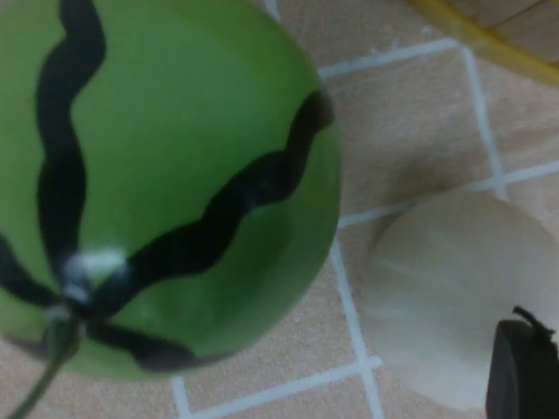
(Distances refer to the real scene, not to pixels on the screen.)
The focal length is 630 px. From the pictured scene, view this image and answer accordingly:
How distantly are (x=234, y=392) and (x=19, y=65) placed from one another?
0.10m

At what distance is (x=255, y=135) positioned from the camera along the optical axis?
9.3 centimetres

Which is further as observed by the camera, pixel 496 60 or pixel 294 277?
pixel 496 60

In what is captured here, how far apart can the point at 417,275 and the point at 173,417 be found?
72 millimetres

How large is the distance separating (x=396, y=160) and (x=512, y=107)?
3.5cm

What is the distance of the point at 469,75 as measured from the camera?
0.533 feet

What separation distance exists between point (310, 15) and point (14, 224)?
97 mm

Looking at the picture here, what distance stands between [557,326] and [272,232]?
9.4 centimetres

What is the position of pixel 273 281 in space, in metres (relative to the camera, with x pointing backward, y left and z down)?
(-0.101, 0.001, 0.012)

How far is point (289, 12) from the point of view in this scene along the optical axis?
0.16m

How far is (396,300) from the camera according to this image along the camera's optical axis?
159 mm

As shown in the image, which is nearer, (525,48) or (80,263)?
(80,263)

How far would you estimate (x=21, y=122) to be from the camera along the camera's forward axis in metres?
0.09

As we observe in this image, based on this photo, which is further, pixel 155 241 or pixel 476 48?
pixel 476 48

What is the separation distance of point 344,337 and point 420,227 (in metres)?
0.04

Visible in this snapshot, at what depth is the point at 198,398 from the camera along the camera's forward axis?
0.537ft

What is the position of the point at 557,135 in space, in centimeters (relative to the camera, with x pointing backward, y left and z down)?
(-16.5, -7.5, -2.0)

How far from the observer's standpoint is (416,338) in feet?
0.52

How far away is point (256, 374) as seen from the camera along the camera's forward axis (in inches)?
6.47

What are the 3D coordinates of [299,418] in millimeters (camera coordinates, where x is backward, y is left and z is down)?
(-166, -5, 55)

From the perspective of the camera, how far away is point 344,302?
0.540ft
